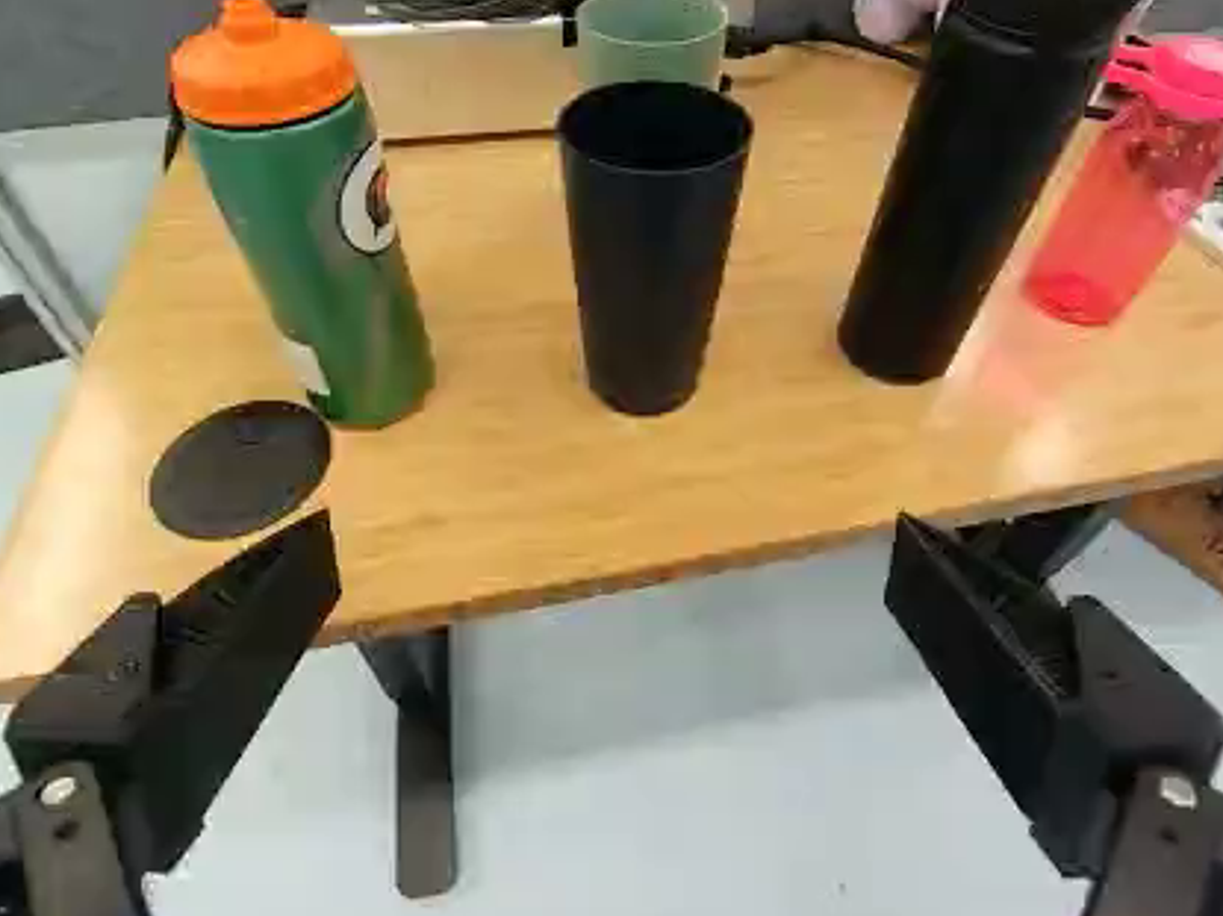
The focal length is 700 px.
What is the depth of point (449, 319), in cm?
47.7
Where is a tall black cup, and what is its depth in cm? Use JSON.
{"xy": [652, 240], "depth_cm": 31.7}
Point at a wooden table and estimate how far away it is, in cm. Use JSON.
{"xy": [502, 519], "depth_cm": 37.0}
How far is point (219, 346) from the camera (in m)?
0.46
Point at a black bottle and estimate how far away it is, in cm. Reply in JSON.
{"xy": [973, 136], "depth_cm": 32.1}
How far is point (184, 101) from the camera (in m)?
0.28
